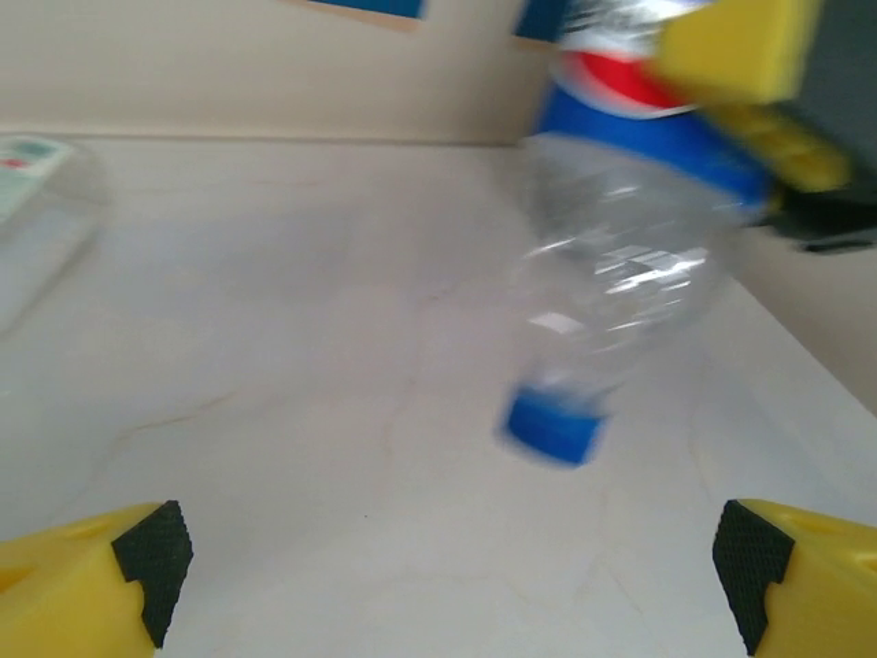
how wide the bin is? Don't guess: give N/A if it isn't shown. N/A
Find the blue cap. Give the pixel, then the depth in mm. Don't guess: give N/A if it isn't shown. <552, 425>, 164 millimetres
